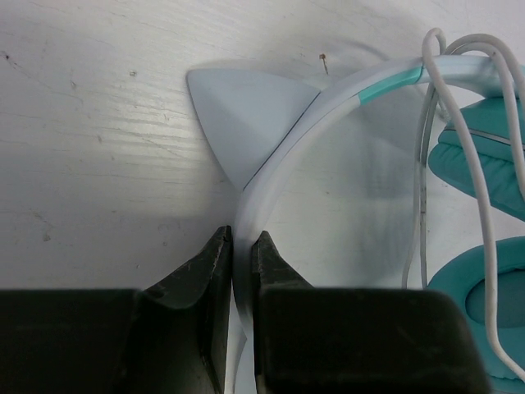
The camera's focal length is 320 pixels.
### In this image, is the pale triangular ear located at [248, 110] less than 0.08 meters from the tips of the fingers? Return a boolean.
True

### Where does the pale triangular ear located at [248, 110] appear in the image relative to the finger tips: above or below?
Above

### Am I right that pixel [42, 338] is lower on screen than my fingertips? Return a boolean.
True

